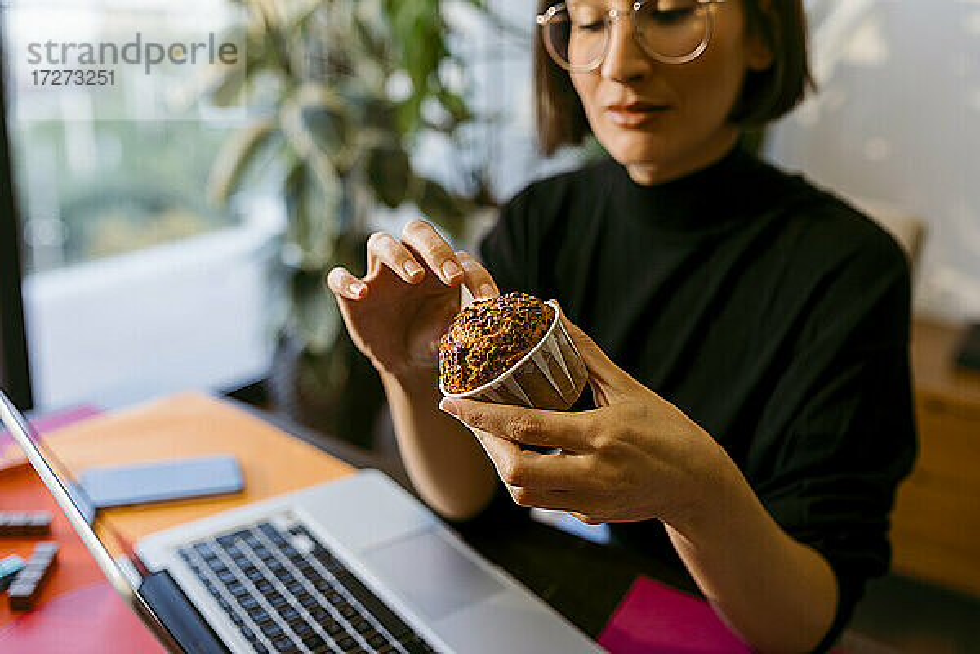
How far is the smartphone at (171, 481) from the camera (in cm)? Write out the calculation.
Opposite edges: (81, 490), (243, 473)
True size across the line of sight ≈ 19.1 cm
Size in pixels = sqrt((243 - 81)^2 + (490 - 473)^2) = 163 px
Focal length ≈ 910 px
Depth = focal length * true size / size in pixels = 910 * 19.1 / 163 = 106.6 cm
